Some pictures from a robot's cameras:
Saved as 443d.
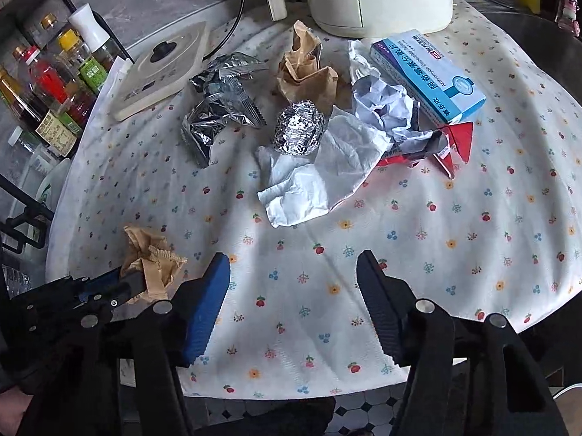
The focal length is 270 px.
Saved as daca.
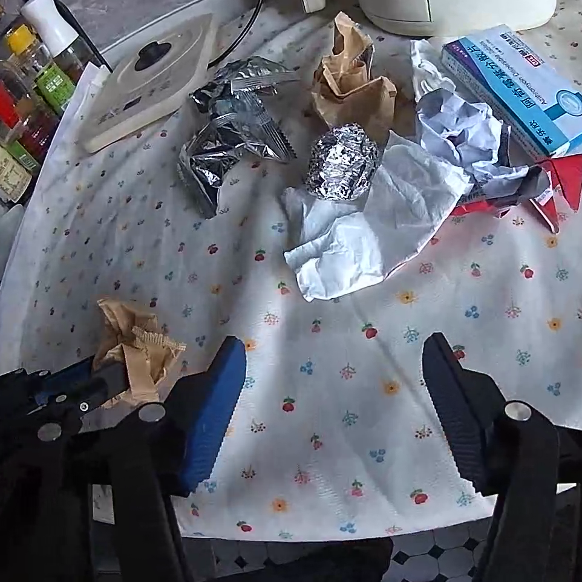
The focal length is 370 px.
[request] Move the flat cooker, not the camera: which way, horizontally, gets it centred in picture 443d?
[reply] Right
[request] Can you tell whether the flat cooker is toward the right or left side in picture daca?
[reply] Left
